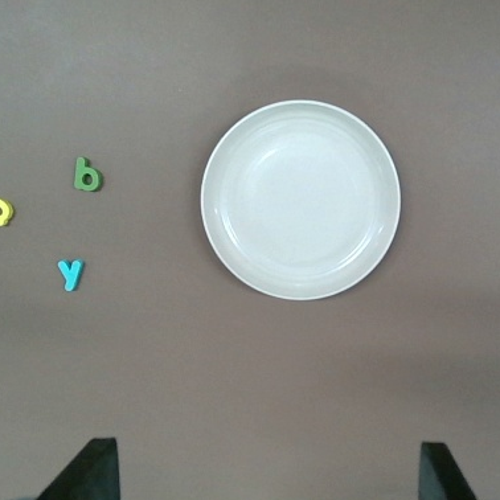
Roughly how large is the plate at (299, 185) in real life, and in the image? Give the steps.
Actual size ≈ 19.8 cm
Opposite edges: (201, 200), (400, 200)
Apparent size = 400 - 201 = 199 px
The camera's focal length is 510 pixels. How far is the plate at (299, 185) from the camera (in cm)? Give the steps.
Distance = focal length × actual size / apparent size = 510 × 19.8 / 199 = 50.7 cm
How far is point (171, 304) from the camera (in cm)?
55.4
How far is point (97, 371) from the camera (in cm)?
56.8
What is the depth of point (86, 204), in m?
0.530
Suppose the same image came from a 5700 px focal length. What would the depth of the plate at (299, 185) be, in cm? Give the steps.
Distance = focal length × actual size / apparent size = 5700 × 19.8 / 199 = 567.1 cm
